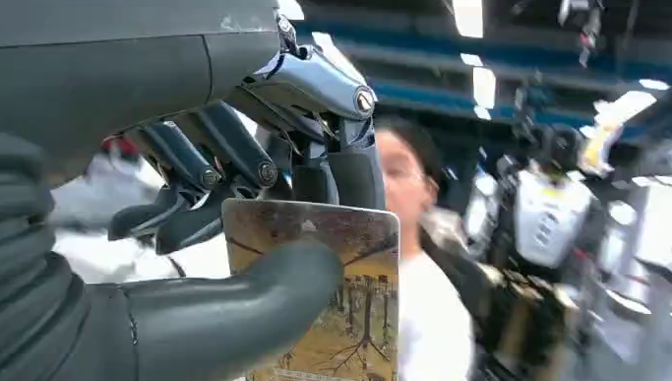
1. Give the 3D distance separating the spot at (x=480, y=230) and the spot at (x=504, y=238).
Around 0.10 metres, point to point.
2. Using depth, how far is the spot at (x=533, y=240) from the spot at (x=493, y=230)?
It comes to 0.17 metres.
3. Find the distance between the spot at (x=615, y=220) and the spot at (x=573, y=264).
About 0.23 metres apart.
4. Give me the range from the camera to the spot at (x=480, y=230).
It's roughly 1.72 metres from the lens.
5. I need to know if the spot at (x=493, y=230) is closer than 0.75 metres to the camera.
no
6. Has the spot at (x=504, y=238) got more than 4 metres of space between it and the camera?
no
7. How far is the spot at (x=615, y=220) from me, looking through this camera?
Close to 1.62 metres.
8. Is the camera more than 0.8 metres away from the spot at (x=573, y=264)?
yes
